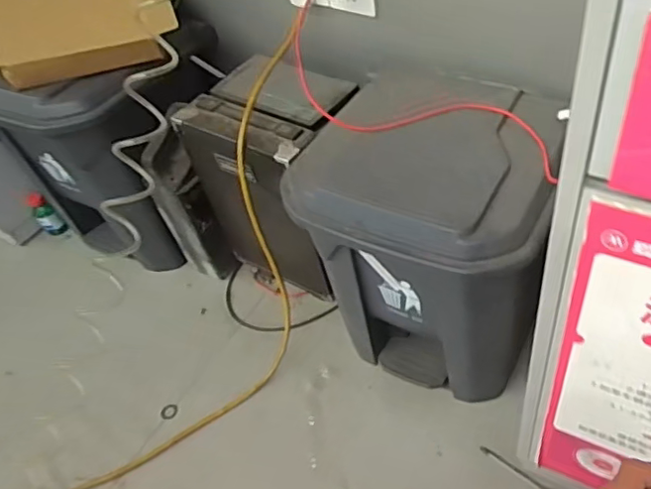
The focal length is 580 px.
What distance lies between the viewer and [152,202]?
1.242 m

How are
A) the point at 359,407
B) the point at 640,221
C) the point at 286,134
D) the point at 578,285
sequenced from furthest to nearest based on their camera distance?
1. the point at 359,407
2. the point at 286,134
3. the point at 578,285
4. the point at 640,221

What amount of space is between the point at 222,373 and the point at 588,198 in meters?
0.870

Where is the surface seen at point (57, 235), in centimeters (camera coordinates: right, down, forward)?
(-60.9, -2.3, 149.1)

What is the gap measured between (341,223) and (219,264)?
0.610 m

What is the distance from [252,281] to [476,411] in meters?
0.562

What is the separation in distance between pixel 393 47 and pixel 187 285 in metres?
0.647

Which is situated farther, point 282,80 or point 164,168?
point 164,168

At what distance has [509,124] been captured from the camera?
797 millimetres

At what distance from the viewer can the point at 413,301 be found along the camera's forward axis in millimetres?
856

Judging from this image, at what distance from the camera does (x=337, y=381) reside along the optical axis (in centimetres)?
109.7

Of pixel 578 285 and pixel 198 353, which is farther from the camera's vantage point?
pixel 198 353

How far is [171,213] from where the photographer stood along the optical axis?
4.125ft

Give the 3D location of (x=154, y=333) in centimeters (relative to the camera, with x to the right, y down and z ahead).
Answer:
(-28.5, 15.2, 107.1)

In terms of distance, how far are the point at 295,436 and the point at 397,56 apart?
685 mm

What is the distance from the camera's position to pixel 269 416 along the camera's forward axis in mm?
1079

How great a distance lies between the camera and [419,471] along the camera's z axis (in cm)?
94.5

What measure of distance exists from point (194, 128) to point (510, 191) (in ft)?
1.817

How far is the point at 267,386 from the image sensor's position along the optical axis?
3.631 feet

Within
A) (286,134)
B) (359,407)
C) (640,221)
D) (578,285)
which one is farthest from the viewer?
(359,407)

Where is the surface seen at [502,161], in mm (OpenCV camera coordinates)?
(239, -112, 747)

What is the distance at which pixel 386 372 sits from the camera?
106.7 cm

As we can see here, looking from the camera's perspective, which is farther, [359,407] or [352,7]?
[359,407]
